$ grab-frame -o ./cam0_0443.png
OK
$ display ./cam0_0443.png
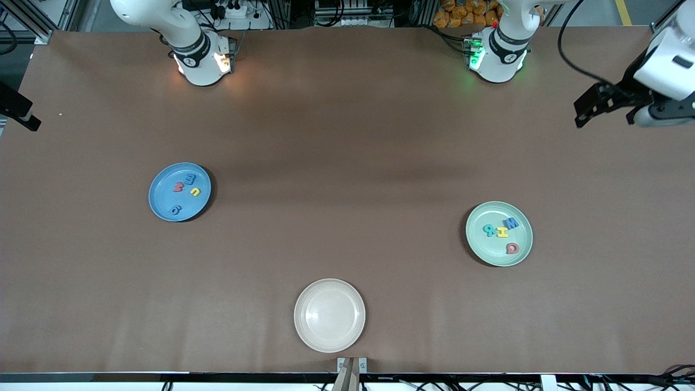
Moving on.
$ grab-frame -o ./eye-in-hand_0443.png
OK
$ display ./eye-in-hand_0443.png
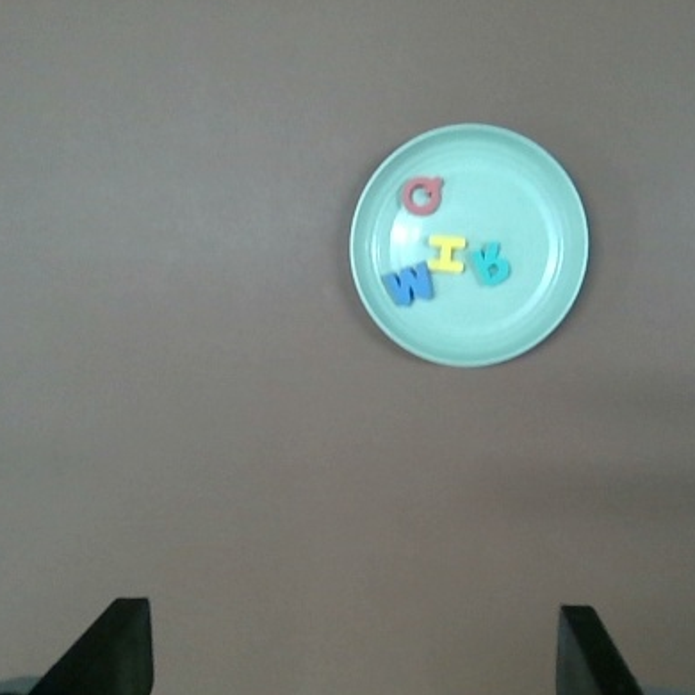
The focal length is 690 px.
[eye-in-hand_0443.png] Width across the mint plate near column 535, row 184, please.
I'd estimate 20 centimeters.
